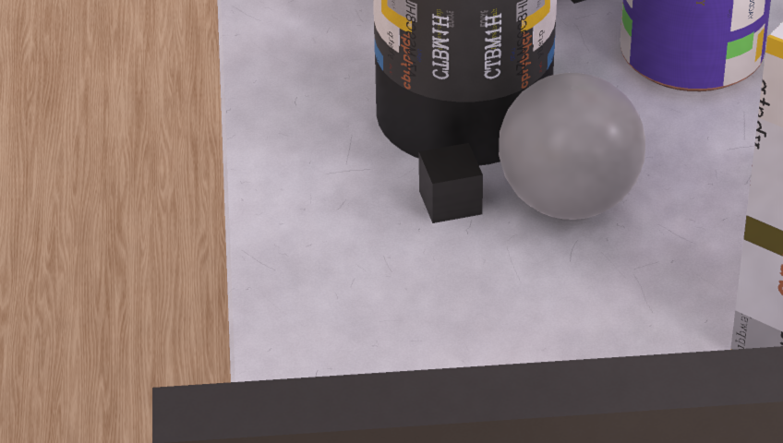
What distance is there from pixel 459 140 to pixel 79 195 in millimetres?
1444

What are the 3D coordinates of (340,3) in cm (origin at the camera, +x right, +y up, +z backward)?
(-2.7, 11.6, -120.8)

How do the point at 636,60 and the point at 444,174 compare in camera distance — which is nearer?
the point at 444,174

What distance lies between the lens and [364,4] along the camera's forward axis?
1.207 meters

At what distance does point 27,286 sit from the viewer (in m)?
2.378

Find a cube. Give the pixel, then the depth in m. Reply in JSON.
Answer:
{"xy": [451, 183], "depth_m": 1.059}

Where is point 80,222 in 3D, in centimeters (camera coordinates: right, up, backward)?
(-33.6, -0.2, -245.3)

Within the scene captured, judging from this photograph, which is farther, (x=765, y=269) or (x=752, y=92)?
(x=752, y=92)

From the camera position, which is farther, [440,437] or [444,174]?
[444,174]

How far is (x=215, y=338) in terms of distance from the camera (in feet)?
7.595

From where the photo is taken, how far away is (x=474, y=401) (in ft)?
1.913

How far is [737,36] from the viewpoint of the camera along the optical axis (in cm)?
112.3

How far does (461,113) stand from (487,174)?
0.036 meters

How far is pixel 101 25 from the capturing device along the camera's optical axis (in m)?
2.725

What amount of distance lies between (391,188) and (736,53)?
189 mm

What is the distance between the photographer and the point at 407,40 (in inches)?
41.97

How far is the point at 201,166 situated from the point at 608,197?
4.964 feet

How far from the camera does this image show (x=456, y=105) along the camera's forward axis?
3.542ft
